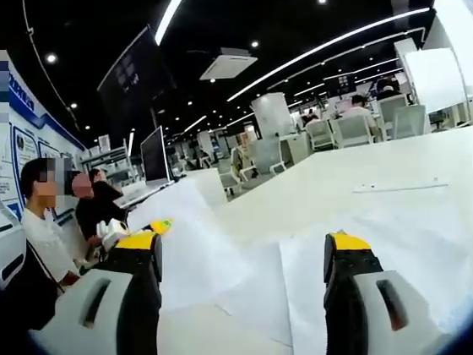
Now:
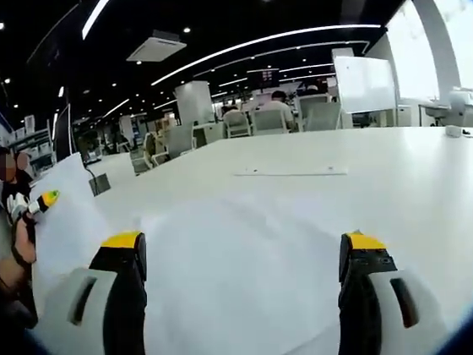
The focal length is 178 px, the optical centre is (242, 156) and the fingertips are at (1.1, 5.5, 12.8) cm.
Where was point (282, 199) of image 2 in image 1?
[406, 215]
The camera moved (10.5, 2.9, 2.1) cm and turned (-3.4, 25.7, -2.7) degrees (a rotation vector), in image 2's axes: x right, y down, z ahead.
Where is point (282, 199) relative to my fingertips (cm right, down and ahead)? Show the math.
In image 1: (406, 215)
Lens distortion: too large to triangulate
Estimated depth ≈ 30.8 cm
Right of the camera ≈ 7.2 cm
Down from the camera ≈ 7.8 cm
Offset = (right, down, depth) − fingertips = (7.2, 7.8, 30.8) − (1.1, 5.5, 12.8) = (6.1, 2.3, 18.0) cm
If I closed now, would that point be between the fingertips? no
